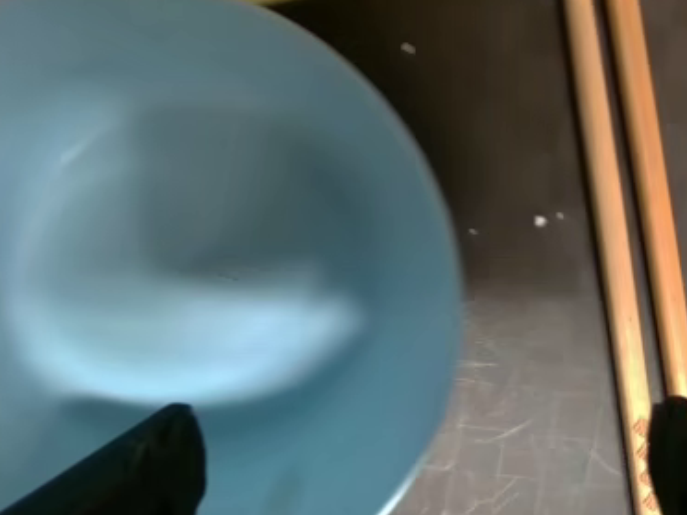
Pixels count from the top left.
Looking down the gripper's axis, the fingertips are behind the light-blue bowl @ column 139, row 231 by 0.063 m.
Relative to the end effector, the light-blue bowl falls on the left.
